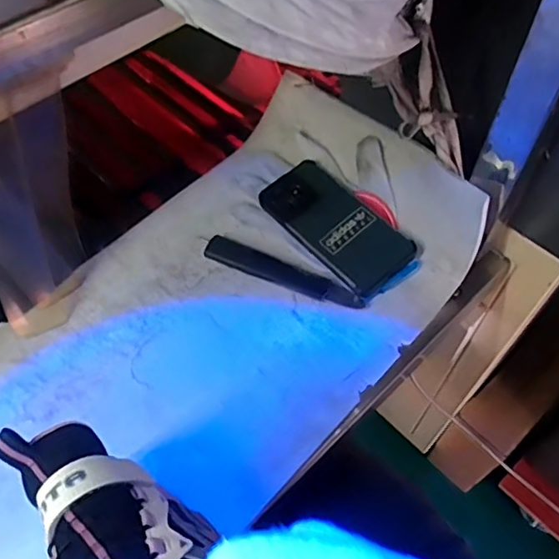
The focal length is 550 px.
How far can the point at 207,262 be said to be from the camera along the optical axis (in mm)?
564

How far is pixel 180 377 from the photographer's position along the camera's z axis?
1.660 feet

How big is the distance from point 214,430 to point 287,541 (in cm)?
30.0

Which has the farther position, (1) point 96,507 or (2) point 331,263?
(2) point 331,263

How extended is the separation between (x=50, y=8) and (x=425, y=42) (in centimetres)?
26.5

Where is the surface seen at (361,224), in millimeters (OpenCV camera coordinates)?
(84, -56, 559)

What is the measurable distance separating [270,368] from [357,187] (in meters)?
0.220

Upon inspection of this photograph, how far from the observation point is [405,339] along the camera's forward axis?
0.520m

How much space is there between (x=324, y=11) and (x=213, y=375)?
322 millimetres

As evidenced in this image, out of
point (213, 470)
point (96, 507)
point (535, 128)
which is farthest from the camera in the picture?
point (213, 470)

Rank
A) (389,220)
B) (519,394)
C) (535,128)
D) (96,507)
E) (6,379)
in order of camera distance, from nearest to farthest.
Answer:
(96,507) → (535,128) → (6,379) → (389,220) → (519,394)

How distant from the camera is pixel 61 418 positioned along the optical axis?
485 millimetres

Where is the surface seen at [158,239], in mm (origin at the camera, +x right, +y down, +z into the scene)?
(-127, -43, 580)

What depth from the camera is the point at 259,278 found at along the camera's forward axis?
0.553 meters

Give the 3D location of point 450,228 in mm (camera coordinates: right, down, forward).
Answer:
(165, -50, 526)

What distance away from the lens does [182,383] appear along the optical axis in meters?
0.504

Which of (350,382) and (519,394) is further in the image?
(519,394)

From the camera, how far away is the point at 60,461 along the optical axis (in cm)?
32.8

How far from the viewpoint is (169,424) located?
0.483 m

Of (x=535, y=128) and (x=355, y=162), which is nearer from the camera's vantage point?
(x=535, y=128)

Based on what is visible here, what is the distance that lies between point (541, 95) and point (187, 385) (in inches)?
14.67

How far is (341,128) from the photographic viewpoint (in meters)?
0.607

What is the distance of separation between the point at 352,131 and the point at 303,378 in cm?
27.9
